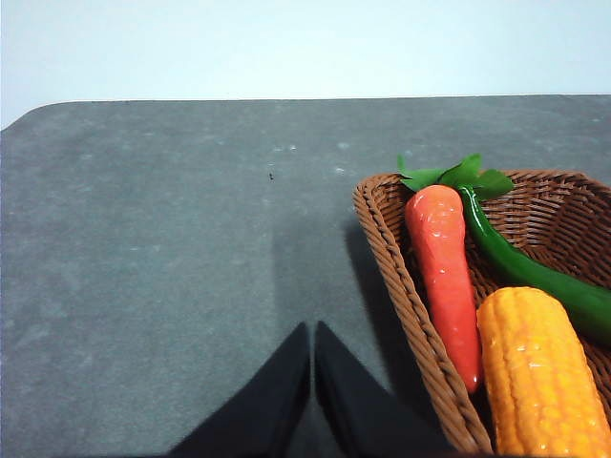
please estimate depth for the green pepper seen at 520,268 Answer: The photo places the green pepper seen at 520,268 at a depth of 29.3 cm.
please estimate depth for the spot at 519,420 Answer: The photo places the spot at 519,420 at a depth of 17.9 cm.
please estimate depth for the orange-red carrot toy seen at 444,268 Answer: The photo places the orange-red carrot toy seen at 444,268 at a depth of 27.3 cm.
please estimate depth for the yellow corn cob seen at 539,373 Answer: The photo places the yellow corn cob seen at 539,373 at a depth of 18.9 cm.
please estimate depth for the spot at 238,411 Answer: The photo places the spot at 238,411 at a depth of 7.9 cm.
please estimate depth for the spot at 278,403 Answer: The photo places the spot at 278,403 at a depth of 8.1 cm.
